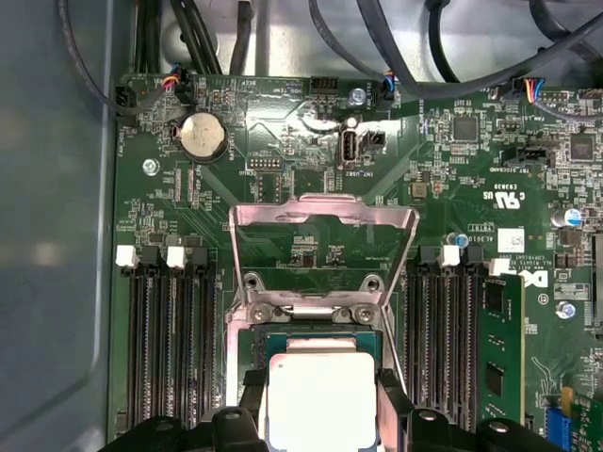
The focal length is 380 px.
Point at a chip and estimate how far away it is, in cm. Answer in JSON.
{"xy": [464, 124], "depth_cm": 17.7}
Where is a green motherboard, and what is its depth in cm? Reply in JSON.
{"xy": [493, 173], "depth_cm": 17.7}
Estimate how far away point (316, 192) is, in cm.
17.4
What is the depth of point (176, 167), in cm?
17.0
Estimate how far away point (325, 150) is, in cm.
17.4
